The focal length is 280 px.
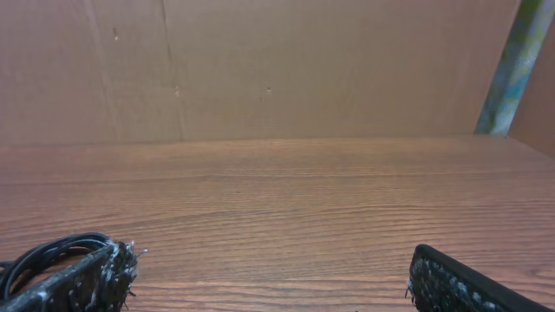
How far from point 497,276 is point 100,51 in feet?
2.356

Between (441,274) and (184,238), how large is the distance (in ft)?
1.087

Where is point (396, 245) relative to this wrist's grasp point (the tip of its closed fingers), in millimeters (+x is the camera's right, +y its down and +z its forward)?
(149, 77, 247)

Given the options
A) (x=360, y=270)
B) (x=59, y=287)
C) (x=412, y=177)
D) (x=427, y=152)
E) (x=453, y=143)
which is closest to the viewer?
(x=59, y=287)

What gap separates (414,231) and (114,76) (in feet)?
1.996

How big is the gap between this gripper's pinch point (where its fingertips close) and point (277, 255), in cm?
25.1

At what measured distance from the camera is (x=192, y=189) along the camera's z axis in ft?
1.513

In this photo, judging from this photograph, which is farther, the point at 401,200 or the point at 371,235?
the point at 401,200

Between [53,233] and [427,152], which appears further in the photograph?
[427,152]

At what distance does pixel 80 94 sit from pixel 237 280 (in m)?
0.534

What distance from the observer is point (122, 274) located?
8.8cm

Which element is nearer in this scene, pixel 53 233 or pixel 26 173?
pixel 53 233

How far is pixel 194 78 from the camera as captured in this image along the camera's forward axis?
1.901 feet

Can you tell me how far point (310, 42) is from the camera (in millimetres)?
555

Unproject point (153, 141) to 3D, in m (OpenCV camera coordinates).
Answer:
(-0.275, -0.029, 0.636)

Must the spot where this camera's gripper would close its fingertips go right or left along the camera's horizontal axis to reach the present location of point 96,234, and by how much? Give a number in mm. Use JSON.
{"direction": "left", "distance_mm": 202}

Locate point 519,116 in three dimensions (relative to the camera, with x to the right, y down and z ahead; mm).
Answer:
(538, -83, 611)

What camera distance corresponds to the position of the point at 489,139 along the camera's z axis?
625 mm

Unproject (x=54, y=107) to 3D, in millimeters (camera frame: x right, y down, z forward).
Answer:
(-472, -102, 595)

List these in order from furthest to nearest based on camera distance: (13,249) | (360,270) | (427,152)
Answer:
1. (427,152)
2. (13,249)
3. (360,270)

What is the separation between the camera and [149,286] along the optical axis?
0.295 m

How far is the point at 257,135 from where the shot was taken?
25.14 inches

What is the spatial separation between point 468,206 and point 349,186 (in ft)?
0.565

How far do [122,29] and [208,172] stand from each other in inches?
12.77

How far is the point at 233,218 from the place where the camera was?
0.393 m

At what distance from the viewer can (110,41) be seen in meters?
0.543

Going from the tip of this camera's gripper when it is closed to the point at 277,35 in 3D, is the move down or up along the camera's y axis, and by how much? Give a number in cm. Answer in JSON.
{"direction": "up", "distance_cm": 26.6}
